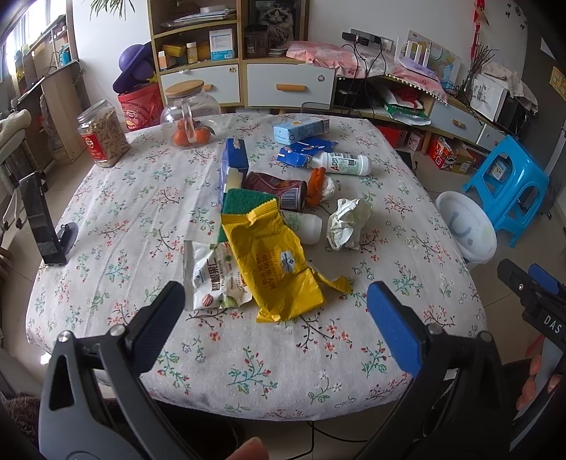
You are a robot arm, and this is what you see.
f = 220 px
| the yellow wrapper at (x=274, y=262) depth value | 0.208m |
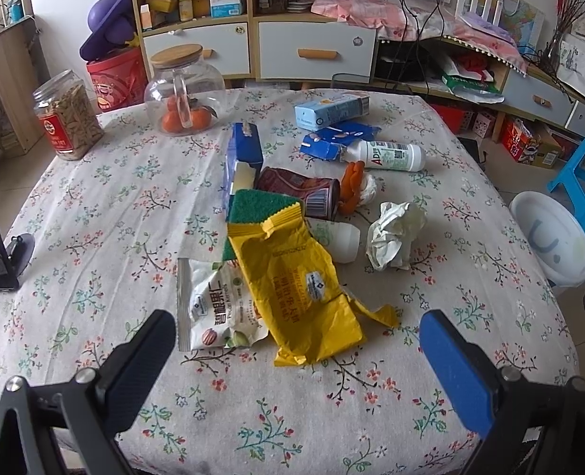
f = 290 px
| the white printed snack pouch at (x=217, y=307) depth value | 0.228m |
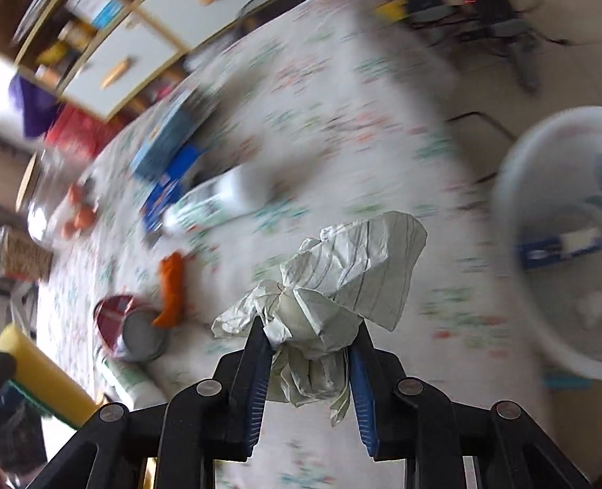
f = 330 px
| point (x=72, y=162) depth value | 0.384m |
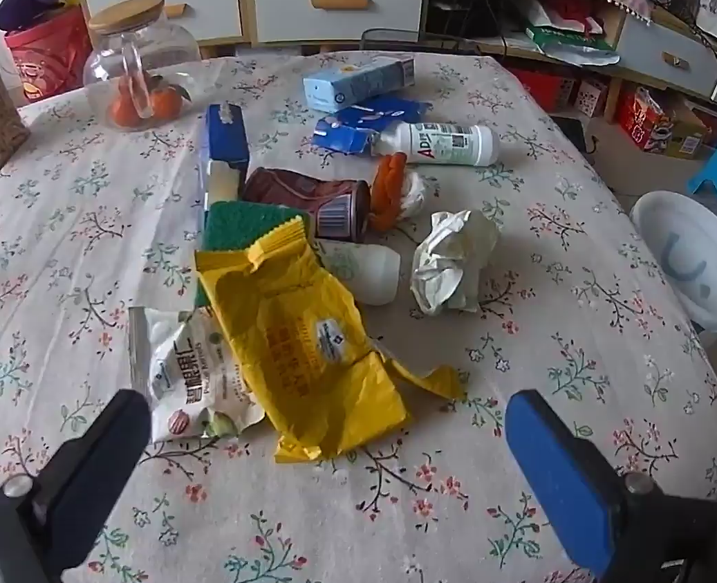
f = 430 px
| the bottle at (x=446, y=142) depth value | 0.344m |
